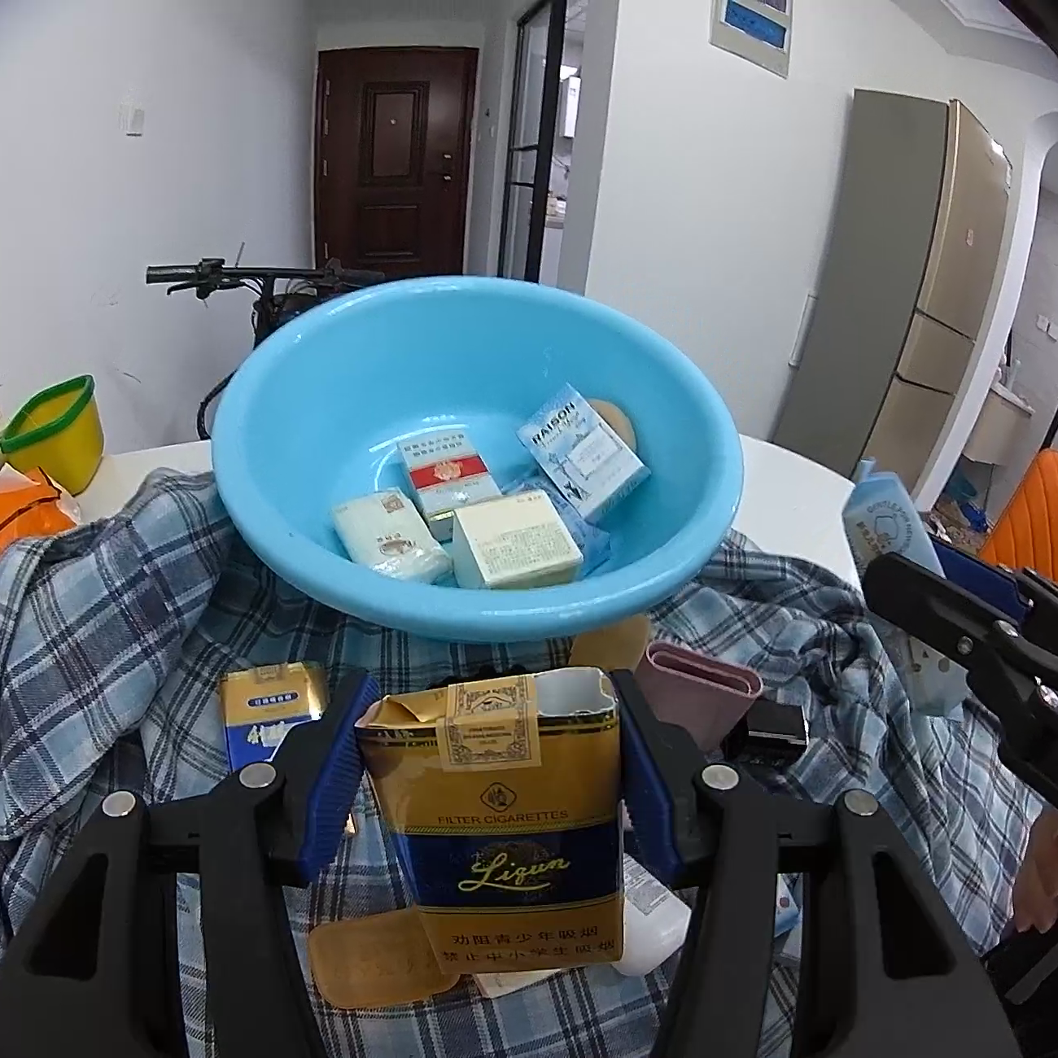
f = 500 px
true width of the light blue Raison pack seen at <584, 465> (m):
0.057
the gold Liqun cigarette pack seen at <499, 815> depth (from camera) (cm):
9.4
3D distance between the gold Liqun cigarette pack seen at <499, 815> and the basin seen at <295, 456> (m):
0.268
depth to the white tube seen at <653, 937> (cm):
14.6
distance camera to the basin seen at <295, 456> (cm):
30.1
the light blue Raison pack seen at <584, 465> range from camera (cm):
33.5
